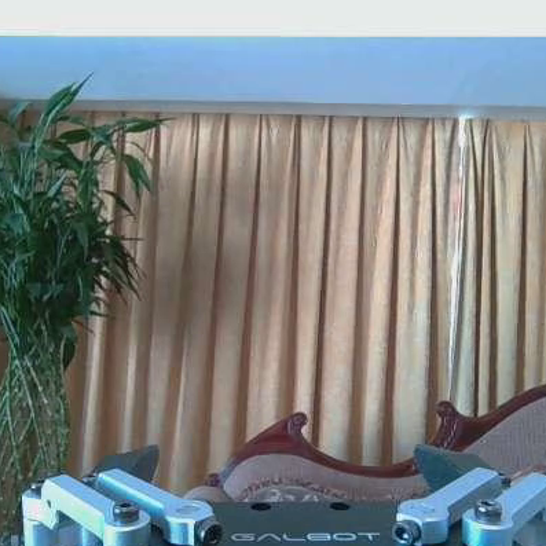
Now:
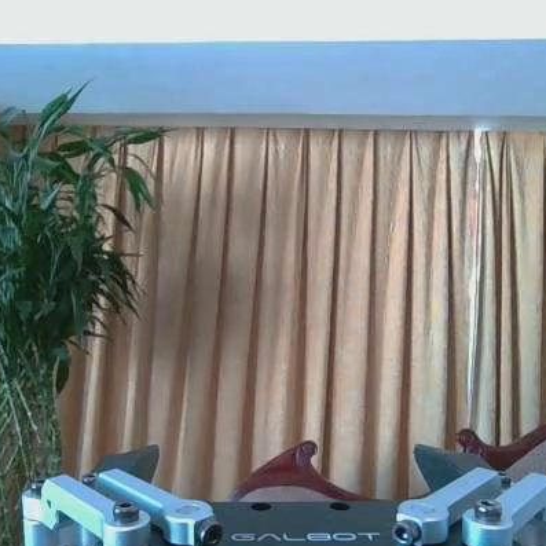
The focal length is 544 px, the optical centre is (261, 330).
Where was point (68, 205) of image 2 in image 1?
[70, 191]
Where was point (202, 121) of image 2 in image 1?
[198, 108]
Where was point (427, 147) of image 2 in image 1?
[413, 134]
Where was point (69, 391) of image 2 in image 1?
[75, 365]
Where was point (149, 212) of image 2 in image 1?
[147, 197]
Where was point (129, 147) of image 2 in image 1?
[128, 135]
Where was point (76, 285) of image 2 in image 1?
[81, 268]
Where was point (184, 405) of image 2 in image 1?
[183, 380]
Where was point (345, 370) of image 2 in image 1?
[334, 347]
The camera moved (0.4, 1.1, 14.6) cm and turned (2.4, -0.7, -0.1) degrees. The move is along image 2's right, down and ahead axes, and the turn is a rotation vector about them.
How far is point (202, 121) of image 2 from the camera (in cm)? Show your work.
Match in image 1: (198, 108)
Lens distortion: small
Corrected for the turn = (198, 108) rotated by (-2.4, 0.7, 0.1) degrees = (206, 134)
Disparity in y = 134 - 121 = 13 px
Pixels from centre = 134 - 330 = -196 px
Depth = (focal length * move down - pixels from centre * move ahead) / disparity = (544 * 1.1 - (-196) * 14.6) / 13 = (598.4 - (-2861.6)) / 13 = 3460 / 13 = 266.2 cm
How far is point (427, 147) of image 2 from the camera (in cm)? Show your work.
Match in image 1: (413, 134)
Lens distortion: small
Corrected for the turn = (413, 134) rotated by (-2.4, 0.7, 0.1) degrees = (418, 159)
Disparity in y = 159 - 147 = 12 px
Pixels from centre = 159 - 330 = -171 px
Depth = (focal length * move down - pixels from centre * move ahead) / disparity = (544 * 1.1 - (-171) * 14.6) / 12 = (598.4 - (-2496.6)) / 12 = 3095 / 12 = 257.9 cm
